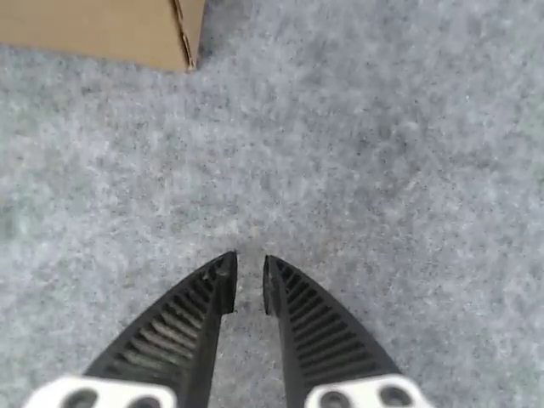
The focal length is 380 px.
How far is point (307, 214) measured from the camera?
14.2 cm

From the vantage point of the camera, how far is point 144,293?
0.134 metres

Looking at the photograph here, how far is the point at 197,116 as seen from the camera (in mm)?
142

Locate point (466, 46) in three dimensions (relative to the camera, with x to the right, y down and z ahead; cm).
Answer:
(7.4, -6.3, 15.3)

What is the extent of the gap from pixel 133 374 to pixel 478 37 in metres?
0.167

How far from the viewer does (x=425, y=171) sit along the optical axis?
0.148 metres

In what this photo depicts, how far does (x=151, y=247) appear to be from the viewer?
0.136 m

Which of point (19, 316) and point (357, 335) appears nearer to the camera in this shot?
point (357, 335)

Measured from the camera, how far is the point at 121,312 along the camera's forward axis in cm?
13.3

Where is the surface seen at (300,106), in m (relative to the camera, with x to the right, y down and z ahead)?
(0.008, -0.037, 0.145)

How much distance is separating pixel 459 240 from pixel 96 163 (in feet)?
0.448

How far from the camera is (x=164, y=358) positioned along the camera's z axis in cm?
8.6

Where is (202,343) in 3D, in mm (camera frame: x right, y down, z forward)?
(-19, 33, 92)

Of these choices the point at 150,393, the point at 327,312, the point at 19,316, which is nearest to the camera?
the point at 150,393

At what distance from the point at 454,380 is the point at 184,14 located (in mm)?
155

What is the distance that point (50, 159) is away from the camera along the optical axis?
0.442ft

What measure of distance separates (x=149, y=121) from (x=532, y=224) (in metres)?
0.151

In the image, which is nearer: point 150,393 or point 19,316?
point 150,393

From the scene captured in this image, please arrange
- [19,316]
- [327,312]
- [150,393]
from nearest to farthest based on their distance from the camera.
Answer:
[150,393] → [327,312] → [19,316]

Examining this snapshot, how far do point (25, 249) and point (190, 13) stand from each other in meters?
0.097

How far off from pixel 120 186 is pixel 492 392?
0.156 meters

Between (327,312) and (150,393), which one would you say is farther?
(327,312)

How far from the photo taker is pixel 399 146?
14.7 centimetres
